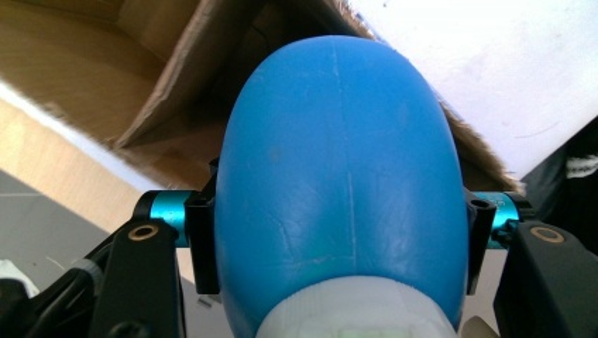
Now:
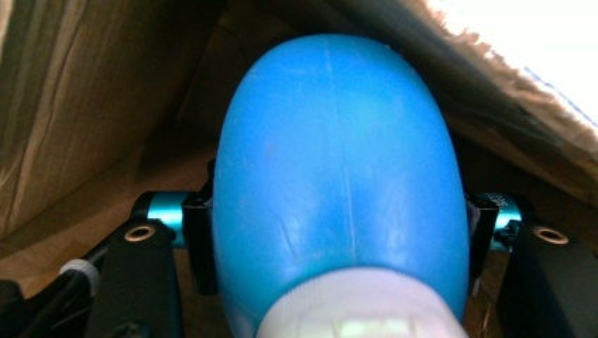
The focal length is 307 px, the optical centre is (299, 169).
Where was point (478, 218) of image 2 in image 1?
on the gripper
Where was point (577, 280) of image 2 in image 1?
on the gripper
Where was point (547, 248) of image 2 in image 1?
on the gripper
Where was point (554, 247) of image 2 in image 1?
on the gripper
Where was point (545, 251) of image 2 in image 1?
on the gripper
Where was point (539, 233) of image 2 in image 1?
on the gripper
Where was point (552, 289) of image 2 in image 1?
on the gripper
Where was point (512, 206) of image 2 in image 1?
on the gripper
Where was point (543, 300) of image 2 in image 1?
on the gripper
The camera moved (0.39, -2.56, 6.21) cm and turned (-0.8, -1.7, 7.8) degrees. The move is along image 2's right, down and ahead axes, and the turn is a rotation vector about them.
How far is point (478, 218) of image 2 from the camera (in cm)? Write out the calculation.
Same point in image 1: it moves with the camera, so can't triangulate
Depth ~ 8.2 cm
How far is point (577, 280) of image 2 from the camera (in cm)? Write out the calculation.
Same point in image 1: it moves with the camera, so can't triangulate
Depth ~ 5.8 cm
